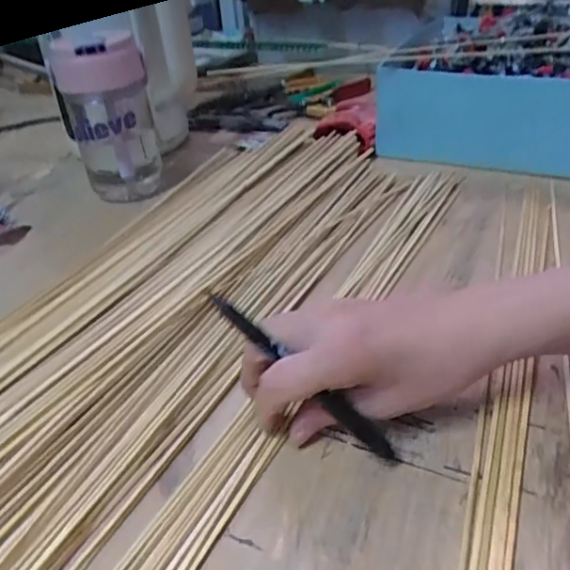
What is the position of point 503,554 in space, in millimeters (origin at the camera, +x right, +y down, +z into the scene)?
(102, 125, 253)

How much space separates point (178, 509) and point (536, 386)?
0.729 ft

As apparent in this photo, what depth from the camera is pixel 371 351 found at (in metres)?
0.273

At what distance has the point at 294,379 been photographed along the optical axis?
27.9cm

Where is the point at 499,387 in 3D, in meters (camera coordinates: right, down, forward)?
(0.131, 0.063, 0.331)

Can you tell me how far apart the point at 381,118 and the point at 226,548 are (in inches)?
20.12

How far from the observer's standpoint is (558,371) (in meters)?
0.343

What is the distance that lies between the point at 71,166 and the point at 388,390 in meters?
0.526

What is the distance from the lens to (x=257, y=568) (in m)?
0.257

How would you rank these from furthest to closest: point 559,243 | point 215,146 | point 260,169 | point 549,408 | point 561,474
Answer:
point 215,146, point 260,169, point 559,243, point 549,408, point 561,474

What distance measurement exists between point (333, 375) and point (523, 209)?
32.7cm

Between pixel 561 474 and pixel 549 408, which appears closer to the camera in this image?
pixel 561 474

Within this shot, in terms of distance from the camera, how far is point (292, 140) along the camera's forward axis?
61.1 cm

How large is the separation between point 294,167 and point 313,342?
1.024ft

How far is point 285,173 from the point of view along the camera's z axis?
0.543 m

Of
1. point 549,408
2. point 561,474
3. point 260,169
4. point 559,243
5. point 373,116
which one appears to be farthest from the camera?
point 373,116

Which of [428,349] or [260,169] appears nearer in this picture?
[428,349]

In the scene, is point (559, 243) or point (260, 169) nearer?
point (559, 243)

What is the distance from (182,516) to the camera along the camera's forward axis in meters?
0.278

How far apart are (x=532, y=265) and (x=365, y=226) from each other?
147 mm

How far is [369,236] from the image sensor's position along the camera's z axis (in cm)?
49.1

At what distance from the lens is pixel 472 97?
581mm

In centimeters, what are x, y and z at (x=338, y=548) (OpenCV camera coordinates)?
(2.6, 12.7, 26.2)
